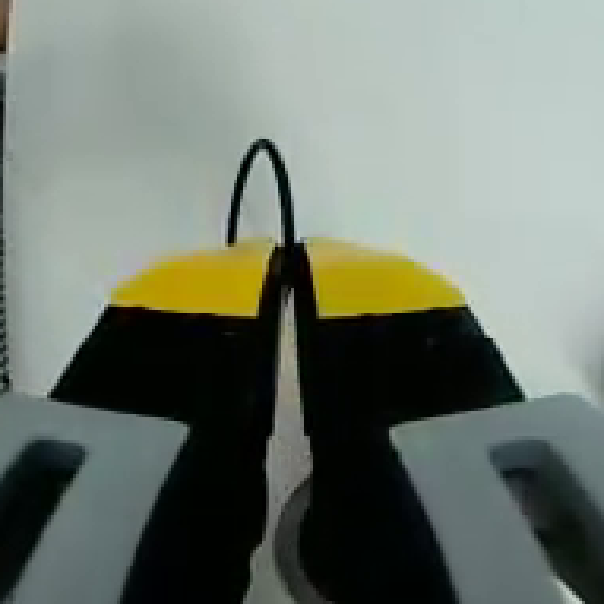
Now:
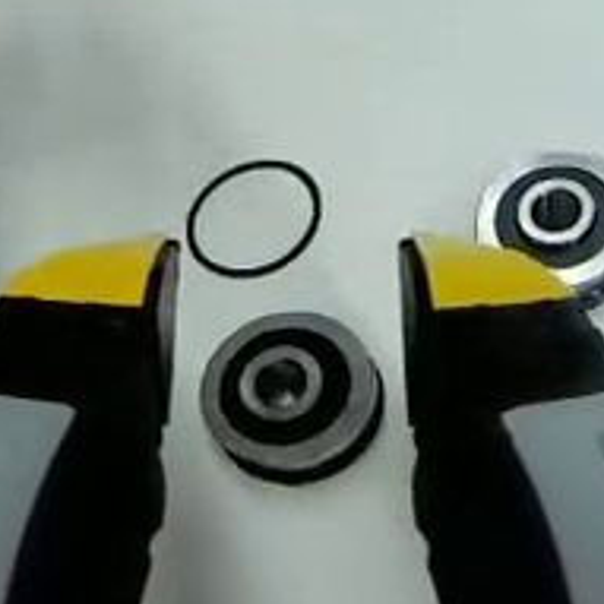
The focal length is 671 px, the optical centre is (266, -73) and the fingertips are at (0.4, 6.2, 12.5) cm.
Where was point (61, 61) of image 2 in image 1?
[95, 58]
